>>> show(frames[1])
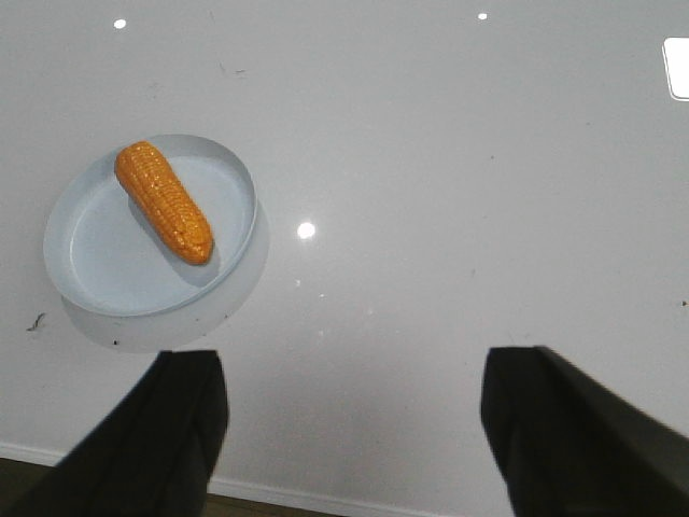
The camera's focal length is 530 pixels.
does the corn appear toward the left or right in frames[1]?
Left.
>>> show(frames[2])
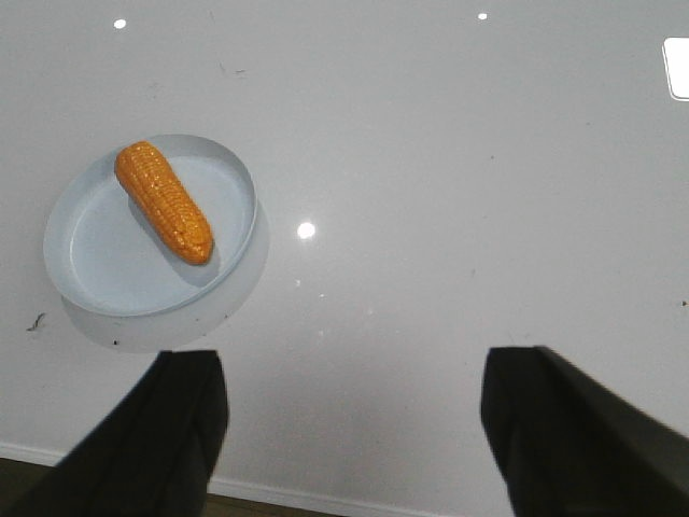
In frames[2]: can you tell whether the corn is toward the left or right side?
Left.
